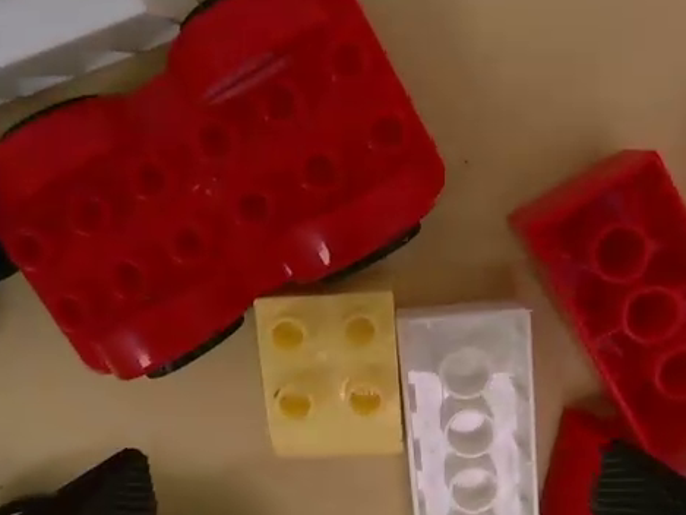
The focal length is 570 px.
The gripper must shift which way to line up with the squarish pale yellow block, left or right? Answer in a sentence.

Aligning the TCP with the squarish pale yellow block requires a shift to the left.

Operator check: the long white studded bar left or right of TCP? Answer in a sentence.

With the gripper as reference, the long white studded bar sits to the right.

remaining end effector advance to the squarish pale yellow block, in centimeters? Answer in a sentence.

The squarish pale yellow block lies ahead of the gripper tips, along the gripper axis, by 3.9 cm.

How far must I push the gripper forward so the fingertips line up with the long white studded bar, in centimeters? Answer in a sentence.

The fingertips would draw even with the long white studded bar after a forward move of 3.7 cm.

